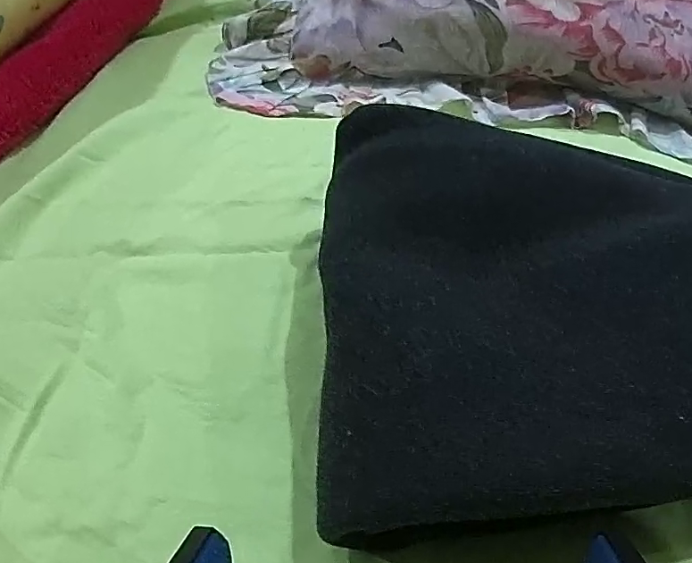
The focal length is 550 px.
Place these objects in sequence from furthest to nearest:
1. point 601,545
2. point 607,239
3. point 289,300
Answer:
point 289,300 → point 607,239 → point 601,545

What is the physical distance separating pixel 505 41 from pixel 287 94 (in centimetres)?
14.3

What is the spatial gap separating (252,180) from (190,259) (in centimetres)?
6.3

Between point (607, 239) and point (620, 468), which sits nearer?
point (620, 468)

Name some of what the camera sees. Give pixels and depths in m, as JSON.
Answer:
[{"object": "green bed", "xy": [61, 322], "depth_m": 0.216}]

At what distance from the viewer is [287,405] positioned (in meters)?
0.187

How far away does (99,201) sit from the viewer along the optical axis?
0.903 ft

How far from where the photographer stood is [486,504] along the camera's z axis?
12.3cm

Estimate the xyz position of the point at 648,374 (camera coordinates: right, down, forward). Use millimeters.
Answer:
(87, 24, 140)

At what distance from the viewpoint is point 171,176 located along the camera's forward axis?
29.1 cm

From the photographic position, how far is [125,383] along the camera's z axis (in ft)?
0.636

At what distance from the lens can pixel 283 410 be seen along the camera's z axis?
0.185m

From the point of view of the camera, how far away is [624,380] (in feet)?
0.455

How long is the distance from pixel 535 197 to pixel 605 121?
0.628ft

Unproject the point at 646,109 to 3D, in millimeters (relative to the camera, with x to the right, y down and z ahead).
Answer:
(206, -132, 338)

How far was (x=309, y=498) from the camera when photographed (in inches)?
6.36

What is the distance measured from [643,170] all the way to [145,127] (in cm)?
28.4

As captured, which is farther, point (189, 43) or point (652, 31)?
point (189, 43)
